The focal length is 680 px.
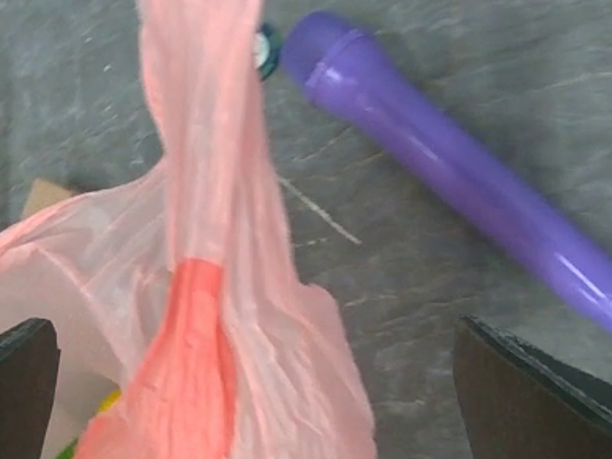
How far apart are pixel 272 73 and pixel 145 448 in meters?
0.268

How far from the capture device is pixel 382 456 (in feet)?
1.241

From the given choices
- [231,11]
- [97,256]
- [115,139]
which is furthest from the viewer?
[115,139]

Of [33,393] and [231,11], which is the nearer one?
[33,393]

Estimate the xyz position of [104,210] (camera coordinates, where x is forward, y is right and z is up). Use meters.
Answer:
(0.253, -0.076, 0.007)

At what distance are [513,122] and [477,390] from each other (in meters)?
0.270

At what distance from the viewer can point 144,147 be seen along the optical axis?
1.429ft

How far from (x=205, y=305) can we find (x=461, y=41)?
25.6cm

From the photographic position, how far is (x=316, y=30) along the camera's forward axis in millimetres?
365

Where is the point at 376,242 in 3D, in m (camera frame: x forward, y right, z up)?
(0.391, 0.039, -0.007)

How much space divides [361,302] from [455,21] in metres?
0.166

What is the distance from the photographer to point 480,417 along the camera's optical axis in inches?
5.25

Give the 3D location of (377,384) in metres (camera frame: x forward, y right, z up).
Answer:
(0.383, 0.040, -0.087)

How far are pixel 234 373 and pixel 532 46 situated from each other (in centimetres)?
26.6

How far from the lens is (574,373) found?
10.9 cm

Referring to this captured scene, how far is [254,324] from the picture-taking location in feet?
0.686

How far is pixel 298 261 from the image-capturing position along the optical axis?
1.318 ft

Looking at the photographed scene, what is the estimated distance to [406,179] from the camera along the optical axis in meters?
0.390

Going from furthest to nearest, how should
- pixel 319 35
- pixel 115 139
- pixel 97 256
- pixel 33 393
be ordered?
1. pixel 115 139
2. pixel 319 35
3. pixel 97 256
4. pixel 33 393

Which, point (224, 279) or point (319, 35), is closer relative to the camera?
point (224, 279)

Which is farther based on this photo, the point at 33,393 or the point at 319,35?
the point at 319,35

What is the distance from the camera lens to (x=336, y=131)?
1.324 ft

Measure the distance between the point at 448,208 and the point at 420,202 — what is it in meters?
0.016
